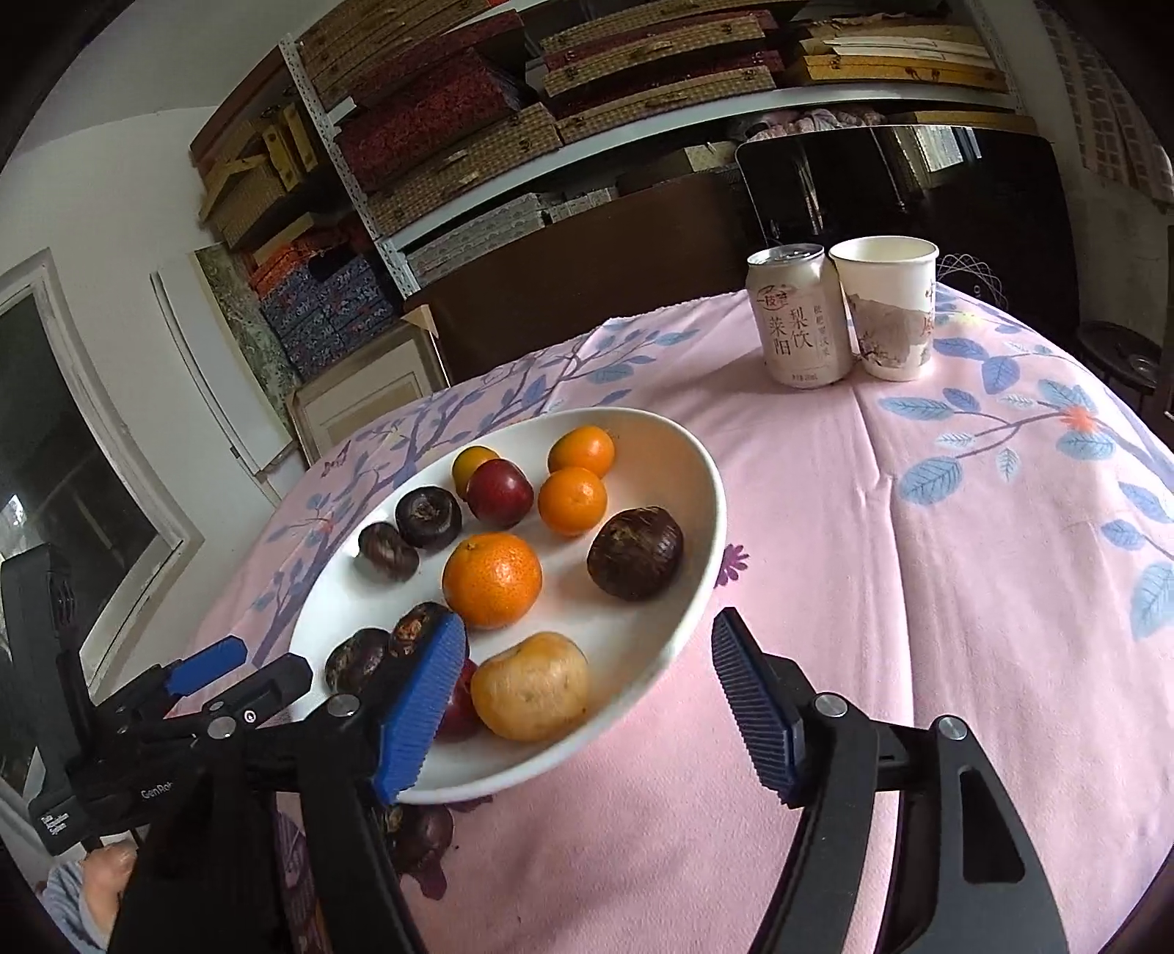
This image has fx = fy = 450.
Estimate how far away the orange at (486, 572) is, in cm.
20.4
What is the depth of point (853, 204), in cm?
163.6
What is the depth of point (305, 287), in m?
1.15
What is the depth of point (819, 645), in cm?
14.5
